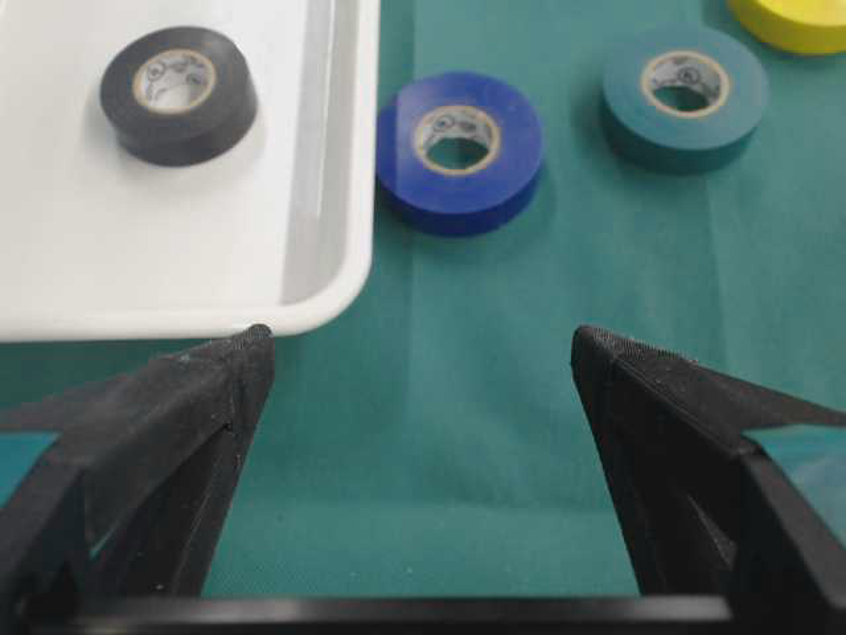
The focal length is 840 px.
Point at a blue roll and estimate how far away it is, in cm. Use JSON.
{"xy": [463, 201], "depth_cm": 34.4}
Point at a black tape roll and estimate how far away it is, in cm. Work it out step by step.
Pixel: (177, 93)
Opposite edges: (115, 128), (245, 63)
Size in pixels = √((245 − 115)² + (128 − 63)²) = 145 px
Real size ≈ 6.4 cm
Depth = focal length × real size / size in pixels = 840 × 6.4 / 145 = 37.1 cm
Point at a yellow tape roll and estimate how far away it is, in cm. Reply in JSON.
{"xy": [809, 27], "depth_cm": 37.7}
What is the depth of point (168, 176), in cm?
37.7
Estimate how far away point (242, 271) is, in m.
0.35
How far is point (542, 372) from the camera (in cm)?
32.7
